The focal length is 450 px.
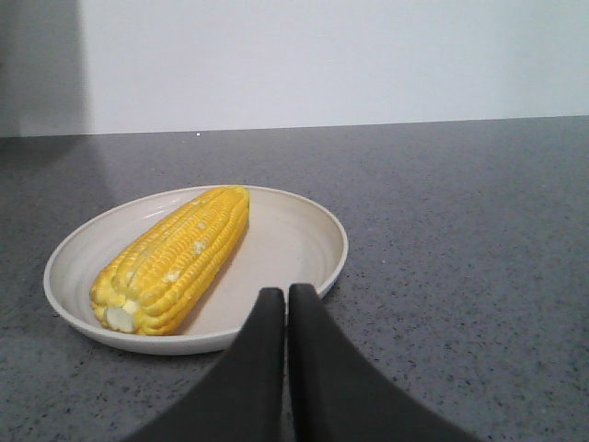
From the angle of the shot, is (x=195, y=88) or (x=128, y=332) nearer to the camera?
(x=128, y=332)

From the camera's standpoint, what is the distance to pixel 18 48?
2.013ft

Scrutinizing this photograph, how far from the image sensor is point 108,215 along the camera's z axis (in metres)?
0.344

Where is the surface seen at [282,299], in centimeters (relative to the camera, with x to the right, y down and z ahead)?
(0.0, 2.3, 10.8)

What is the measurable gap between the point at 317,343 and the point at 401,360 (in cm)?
16.1

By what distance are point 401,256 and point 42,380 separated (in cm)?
22.7

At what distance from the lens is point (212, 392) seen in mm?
72

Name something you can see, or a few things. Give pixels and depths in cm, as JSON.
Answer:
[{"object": "cream plate", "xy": [304, 229], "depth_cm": 33.7}]

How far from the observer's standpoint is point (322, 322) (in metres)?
0.095

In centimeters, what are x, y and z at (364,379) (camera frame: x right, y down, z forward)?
(1.3, 2.9, 7.5)

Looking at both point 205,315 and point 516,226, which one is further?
point 516,226

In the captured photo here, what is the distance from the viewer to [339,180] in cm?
45.6

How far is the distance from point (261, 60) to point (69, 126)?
29.2 cm

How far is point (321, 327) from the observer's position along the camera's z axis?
0.307 ft

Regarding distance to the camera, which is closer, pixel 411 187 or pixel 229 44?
pixel 411 187

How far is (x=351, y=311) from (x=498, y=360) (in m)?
0.078

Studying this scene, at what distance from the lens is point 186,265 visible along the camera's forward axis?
25.6 cm

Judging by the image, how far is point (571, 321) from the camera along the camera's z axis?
0.251m
